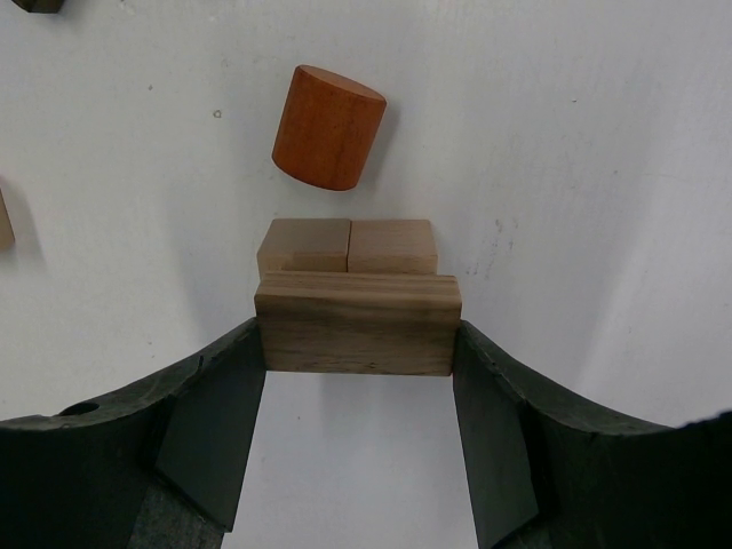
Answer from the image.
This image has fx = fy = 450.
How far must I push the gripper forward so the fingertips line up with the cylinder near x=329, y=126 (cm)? About 3.3 centimeters along the axis.
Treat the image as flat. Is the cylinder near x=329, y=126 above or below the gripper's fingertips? In the image, the cylinder near x=329, y=126 is above the gripper's fingertips.
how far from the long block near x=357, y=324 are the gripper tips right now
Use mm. The long block near x=357, y=324 is 17 millimeters away.
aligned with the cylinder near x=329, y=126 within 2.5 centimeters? no
